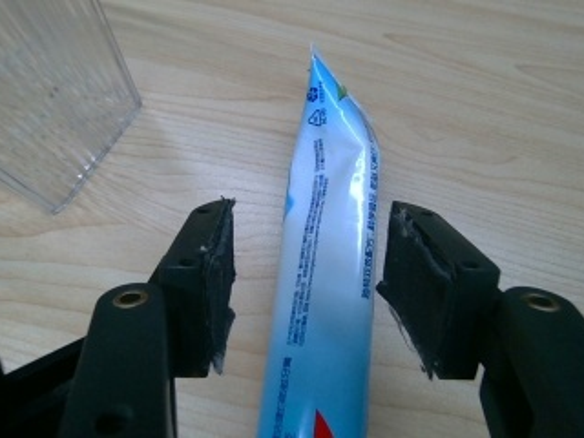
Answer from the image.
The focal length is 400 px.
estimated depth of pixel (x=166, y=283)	0.073m
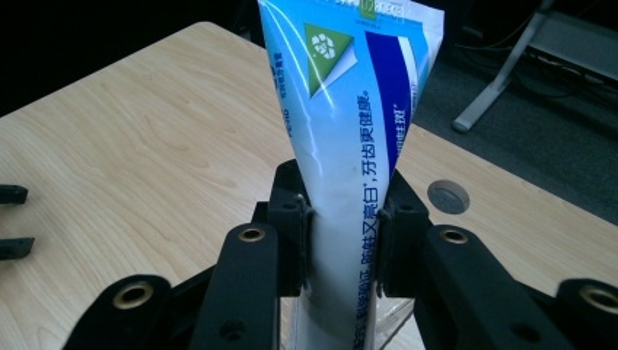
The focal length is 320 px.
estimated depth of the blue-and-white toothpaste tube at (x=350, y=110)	0.081m
